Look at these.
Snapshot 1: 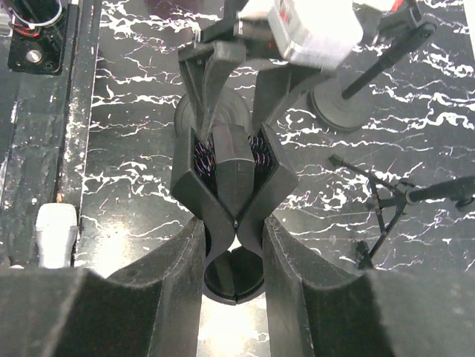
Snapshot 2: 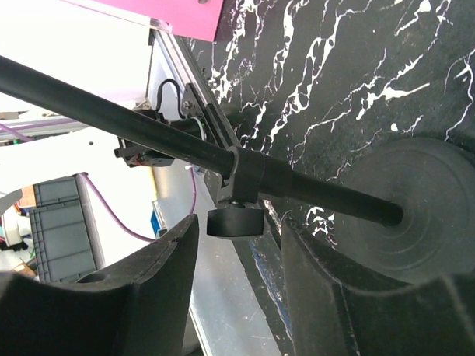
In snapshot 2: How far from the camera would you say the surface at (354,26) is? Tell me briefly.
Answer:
Its depth is about 248 millimetres.
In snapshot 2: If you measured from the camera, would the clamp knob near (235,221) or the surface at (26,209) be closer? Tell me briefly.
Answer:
The clamp knob near (235,221).
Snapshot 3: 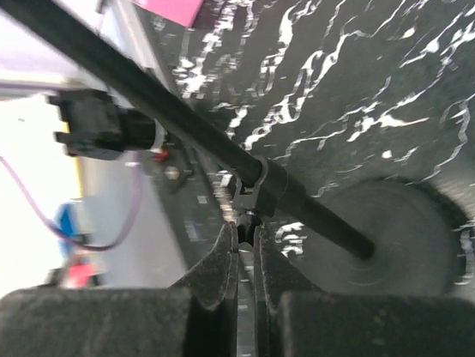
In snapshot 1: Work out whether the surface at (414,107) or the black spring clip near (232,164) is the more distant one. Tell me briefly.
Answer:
The surface at (414,107) is further.
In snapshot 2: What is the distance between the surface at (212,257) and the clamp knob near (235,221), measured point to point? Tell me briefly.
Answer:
My estimate is 519 millimetres.
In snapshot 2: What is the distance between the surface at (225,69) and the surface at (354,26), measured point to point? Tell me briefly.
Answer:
225 millimetres
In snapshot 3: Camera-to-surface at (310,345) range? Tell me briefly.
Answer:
30 millimetres or so.
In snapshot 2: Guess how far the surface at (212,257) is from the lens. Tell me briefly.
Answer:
The surface at (212,257) sits about 630 millimetres away.
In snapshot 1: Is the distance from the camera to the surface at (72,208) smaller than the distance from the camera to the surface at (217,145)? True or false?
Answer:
false
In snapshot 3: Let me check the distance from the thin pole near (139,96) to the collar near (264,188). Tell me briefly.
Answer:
I get 64 millimetres.
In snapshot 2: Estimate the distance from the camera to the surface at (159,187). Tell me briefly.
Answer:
Maybe 904 millimetres.
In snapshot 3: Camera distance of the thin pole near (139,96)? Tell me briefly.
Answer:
It's about 113 millimetres away.
